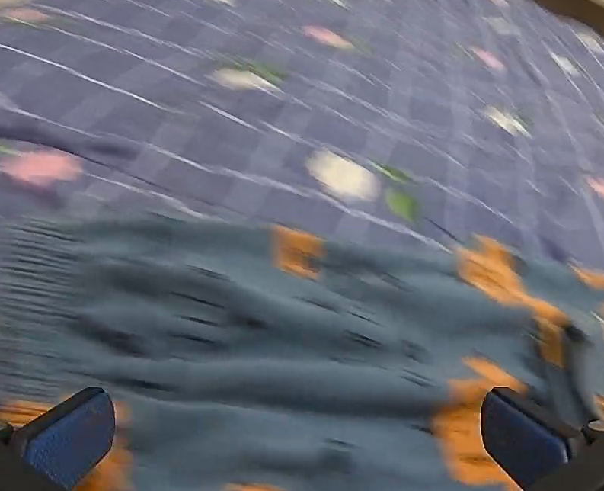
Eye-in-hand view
The point at 248,402 has a depth from the camera of 8.0 in.
The z-distance from the camera to the point at 374,173 is 15.4 in.
The camera is separated from the point at 107,351 by 7.5 in.
The photo places the point at 230,33 at a depth of 22.1 in.
When the point at 177,112 and the point at 339,284 are compared by distance to the camera, the closer is the point at 339,284.
The actual distance between the point at 107,351 and the point at 230,33 is close to 17.7 in.
